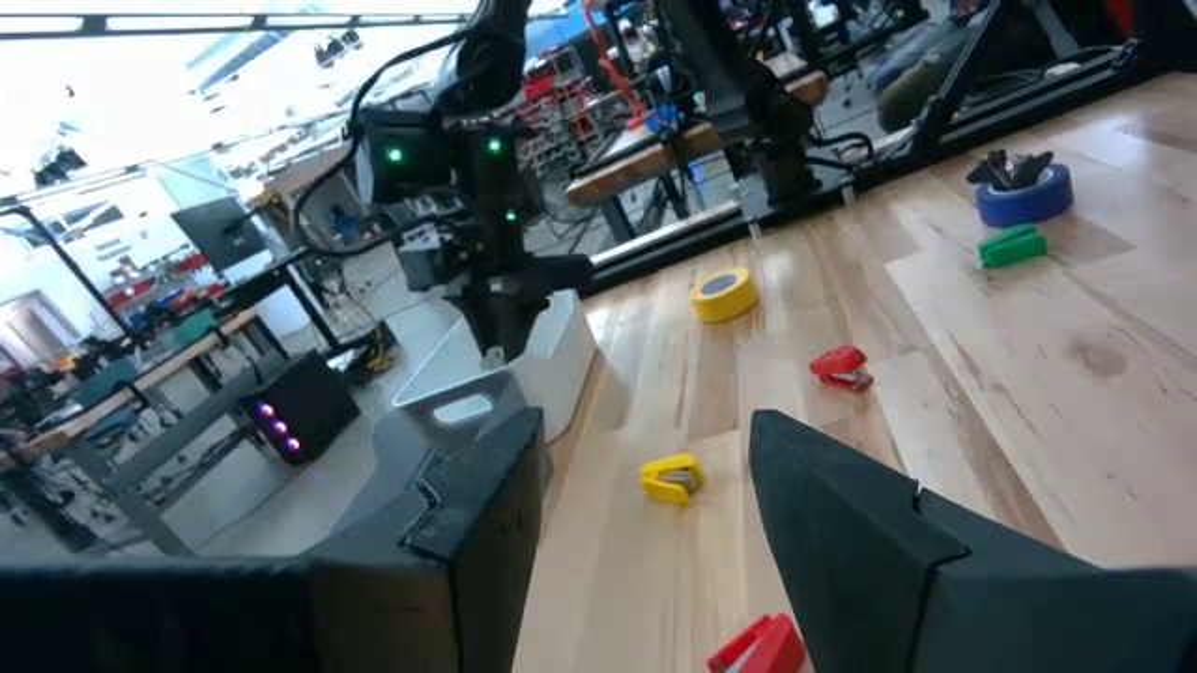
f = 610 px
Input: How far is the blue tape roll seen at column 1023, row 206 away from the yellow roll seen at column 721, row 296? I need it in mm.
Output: 246 mm
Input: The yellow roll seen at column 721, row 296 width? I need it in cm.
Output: 6.1 cm
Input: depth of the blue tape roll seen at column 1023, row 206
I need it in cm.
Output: 46.6 cm
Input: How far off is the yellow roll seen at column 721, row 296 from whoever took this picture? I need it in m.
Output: 0.562 m
